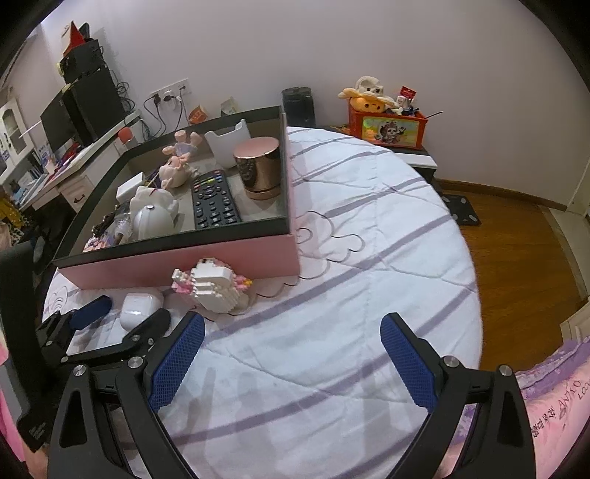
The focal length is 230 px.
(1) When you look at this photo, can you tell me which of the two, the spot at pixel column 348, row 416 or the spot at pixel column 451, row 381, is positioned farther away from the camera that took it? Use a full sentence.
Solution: Out of the spot at pixel column 348, row 416 and the spot at pixel column 451, row 381, the one further from the camera is the spot at pixel column 348, row 416.
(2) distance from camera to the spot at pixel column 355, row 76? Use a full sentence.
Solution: Relative to the camera, the spot at pixel column 355, row 76 sits at a depth of 78.1 cm.
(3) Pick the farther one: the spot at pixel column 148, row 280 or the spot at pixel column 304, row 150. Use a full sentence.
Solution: Comparing the spot at pixel column 304, row 150 and the spot at pixel column 148, row 280, the more distant object is the spot at pixel column 304, row 150.
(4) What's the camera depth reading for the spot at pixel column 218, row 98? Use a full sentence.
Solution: The depth at the spot at pixel column 218, row 98 is 89.9 cm.
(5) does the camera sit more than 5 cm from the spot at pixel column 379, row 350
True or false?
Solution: True
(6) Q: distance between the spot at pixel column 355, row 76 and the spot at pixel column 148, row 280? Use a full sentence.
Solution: The vector from the spot at pixel column 355, row 76 to the spot at pixel column 148, row 280 has a length of 111.6 cm.
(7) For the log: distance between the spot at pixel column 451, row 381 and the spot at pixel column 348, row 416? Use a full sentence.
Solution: Measured in 3D, the distance from the spot at pixel column 451, row 381 to the spot at pixel column 348, row 416 is 8.0 cm.
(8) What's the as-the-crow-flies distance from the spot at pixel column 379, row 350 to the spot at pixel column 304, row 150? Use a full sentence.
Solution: A straight line from the spot at pixel column 379, row 350 to the spot at pixel column 304, row 150 would be 25.2 cm long.
